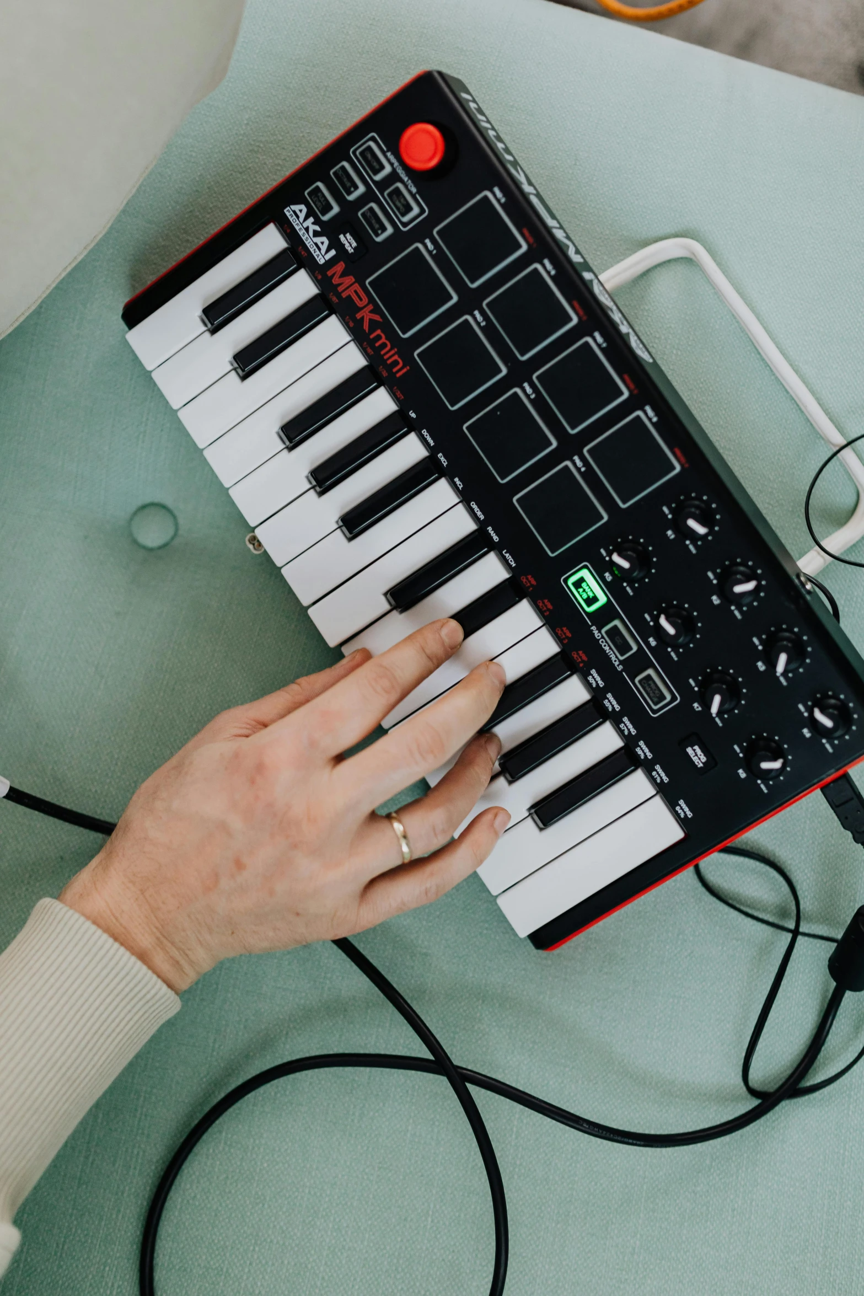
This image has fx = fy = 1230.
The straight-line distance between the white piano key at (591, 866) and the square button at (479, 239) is 263 mm.
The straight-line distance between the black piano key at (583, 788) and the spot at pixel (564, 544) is 101 mm.
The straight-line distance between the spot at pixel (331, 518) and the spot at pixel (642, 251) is 188 mm.
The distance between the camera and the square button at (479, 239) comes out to 497 mm.
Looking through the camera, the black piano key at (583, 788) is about 508 mm away.
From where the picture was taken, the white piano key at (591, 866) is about 518 mm away.
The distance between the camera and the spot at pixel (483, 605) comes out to 511 mm.
